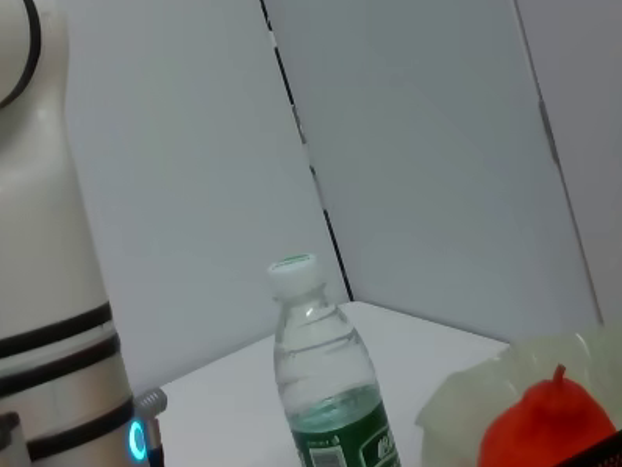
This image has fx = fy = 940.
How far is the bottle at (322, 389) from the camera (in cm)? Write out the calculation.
Real size ≈ 5.9 cm
Endpoints: (281, 401), (374, 375)
Size in pixels = √((374 − 281)² + (401 − 375)²) = 97 px
Depth = focal length × real size ÷ size in pixels = 940 × 5.9 ÷ 97 = 57.2 cm
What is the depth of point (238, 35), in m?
1.014
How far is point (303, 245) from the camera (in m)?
1.049
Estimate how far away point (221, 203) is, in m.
1.006
